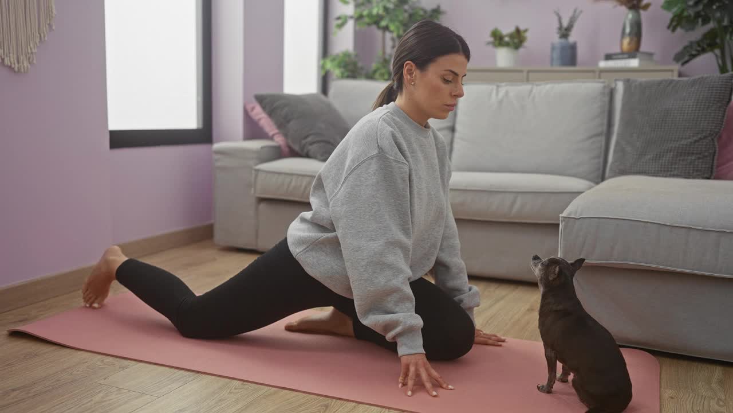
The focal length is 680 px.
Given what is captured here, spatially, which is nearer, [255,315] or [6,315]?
[255,315]

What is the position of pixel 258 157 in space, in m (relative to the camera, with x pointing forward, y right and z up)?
(3.32, -0.53, 0.24)

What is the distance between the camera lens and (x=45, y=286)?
2.43 meters

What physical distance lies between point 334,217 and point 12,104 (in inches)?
52.8

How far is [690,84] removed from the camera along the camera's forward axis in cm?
280

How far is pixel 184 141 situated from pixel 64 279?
1292 millimetres

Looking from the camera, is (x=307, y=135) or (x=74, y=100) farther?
(x=307, y=135)

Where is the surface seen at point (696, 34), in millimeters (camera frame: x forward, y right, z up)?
(4832, 2363, 1227)

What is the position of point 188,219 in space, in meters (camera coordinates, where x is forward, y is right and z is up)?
(3.62, -0.96, -0.07)

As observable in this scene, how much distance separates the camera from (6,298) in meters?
2.28

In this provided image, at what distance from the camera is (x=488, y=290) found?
2709 mm

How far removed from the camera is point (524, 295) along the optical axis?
2.64 m

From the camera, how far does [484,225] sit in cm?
284

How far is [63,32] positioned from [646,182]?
2.17 meters

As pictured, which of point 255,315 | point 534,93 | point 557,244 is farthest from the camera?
point 534,93

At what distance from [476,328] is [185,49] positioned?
2.48 meters

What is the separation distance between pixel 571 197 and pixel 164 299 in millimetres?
1593

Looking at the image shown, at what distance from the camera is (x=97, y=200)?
2.65 m

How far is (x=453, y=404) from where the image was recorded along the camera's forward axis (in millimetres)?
1521

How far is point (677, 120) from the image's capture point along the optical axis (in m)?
2.73

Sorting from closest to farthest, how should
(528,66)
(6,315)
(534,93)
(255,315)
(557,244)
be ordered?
(255,315)
(6,315)
(557,244)
(534,93)
(528,66)

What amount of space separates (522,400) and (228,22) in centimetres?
296

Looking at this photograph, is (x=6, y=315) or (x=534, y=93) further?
(x=534, y=93)
